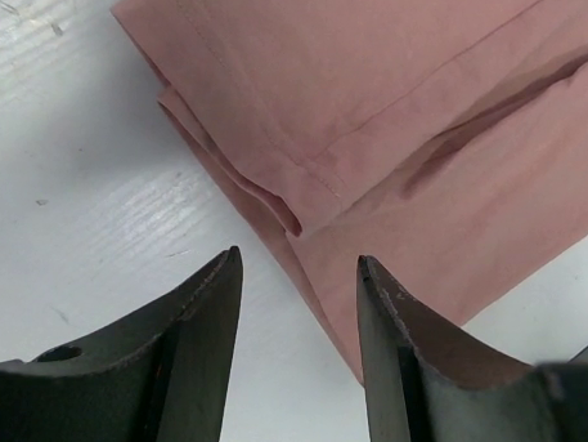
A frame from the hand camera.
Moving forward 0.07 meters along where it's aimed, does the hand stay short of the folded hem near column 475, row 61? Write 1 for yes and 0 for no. 1
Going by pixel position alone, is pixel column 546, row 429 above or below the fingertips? below
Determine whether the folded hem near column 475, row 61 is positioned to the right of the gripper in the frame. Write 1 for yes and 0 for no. 1
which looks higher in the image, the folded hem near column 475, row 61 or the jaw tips the folded hem near column 475, row 61
